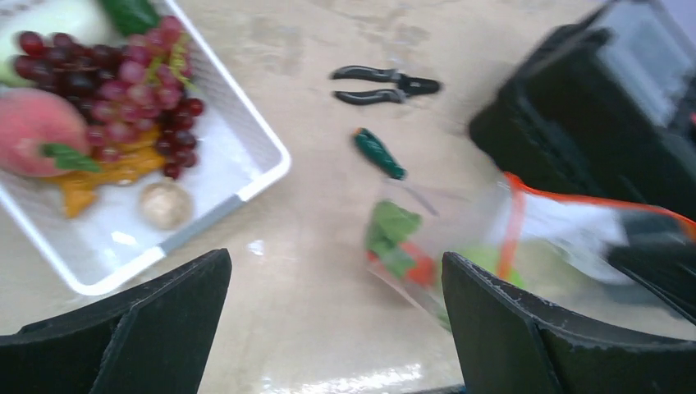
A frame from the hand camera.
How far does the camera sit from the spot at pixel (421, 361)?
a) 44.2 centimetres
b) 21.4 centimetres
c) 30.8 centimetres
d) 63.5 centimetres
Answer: a) 44.2 centimetres
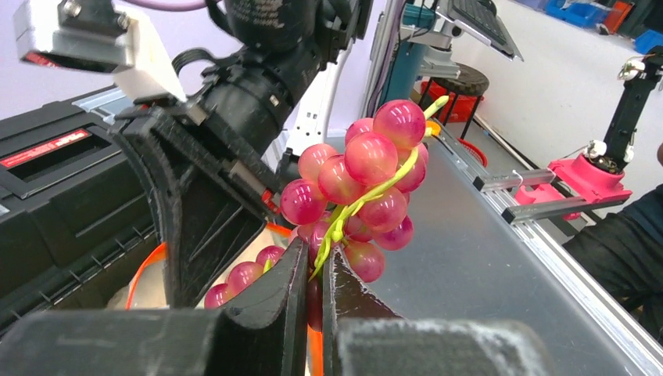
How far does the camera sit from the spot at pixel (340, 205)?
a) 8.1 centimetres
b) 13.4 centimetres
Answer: b) 13.4 centimetres
